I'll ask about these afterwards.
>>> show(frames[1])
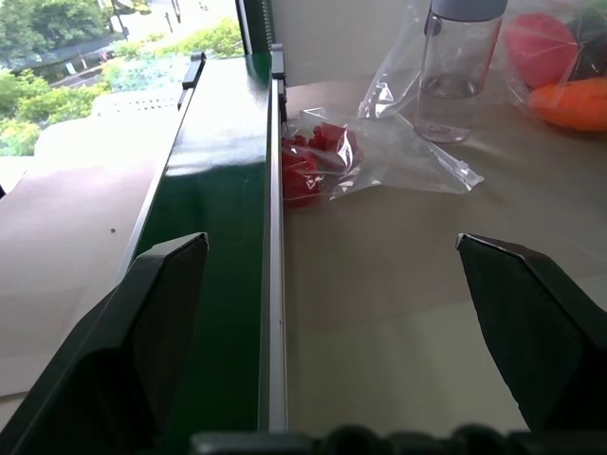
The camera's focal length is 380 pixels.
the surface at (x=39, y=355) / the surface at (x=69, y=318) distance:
2.8 centimeters
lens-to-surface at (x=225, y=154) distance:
27.2 centimeters
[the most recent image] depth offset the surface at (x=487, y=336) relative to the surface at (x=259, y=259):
-10.7 centimeters
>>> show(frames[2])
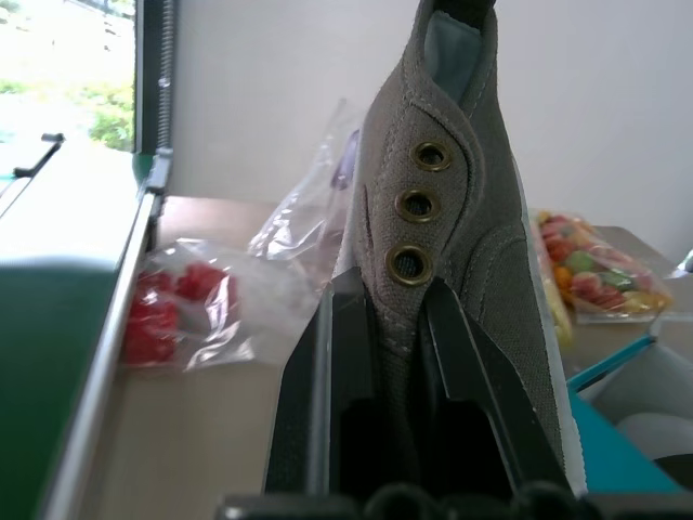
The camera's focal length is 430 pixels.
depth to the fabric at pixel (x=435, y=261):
7.9 centimeters
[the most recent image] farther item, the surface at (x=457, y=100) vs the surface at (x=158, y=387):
the surface at (x=158, y=387)
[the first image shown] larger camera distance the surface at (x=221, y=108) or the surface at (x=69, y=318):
the surface at (x=221, y=108)
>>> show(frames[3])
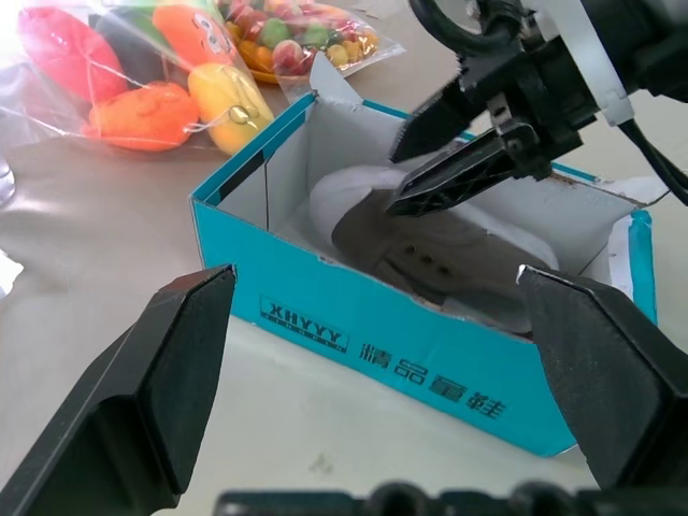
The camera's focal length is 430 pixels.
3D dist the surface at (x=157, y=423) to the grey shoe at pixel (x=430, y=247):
19.4 centimeters
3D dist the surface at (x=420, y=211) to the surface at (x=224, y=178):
10.4 centimeters
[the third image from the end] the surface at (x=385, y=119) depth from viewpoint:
39.7 centimeters
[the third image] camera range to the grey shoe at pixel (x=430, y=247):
23.8 centimeters
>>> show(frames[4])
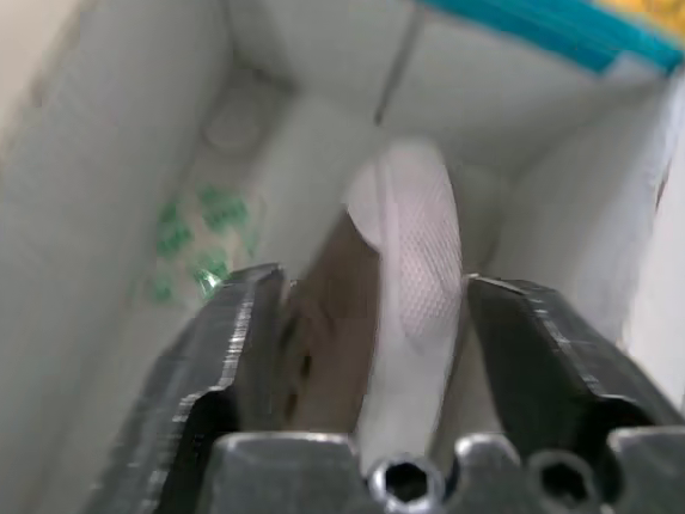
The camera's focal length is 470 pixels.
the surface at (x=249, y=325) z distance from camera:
7.3 centimeters
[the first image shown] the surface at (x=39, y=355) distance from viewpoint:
23.4 centimeters
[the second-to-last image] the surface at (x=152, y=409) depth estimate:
6.1 centimeters
